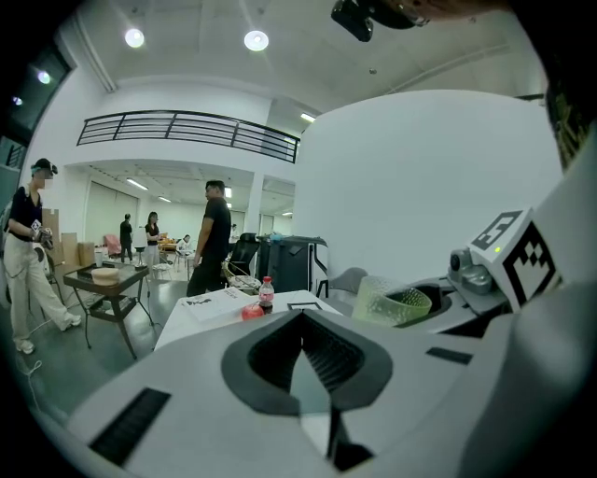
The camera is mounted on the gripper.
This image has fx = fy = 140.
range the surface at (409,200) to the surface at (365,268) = 0.79 m
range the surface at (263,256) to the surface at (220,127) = 3.09 m
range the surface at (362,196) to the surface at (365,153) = 0.56 m
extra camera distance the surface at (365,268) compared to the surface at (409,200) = 0.35 m
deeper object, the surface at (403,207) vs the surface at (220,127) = the surface at (220,127)
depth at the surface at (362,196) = 1.49 m
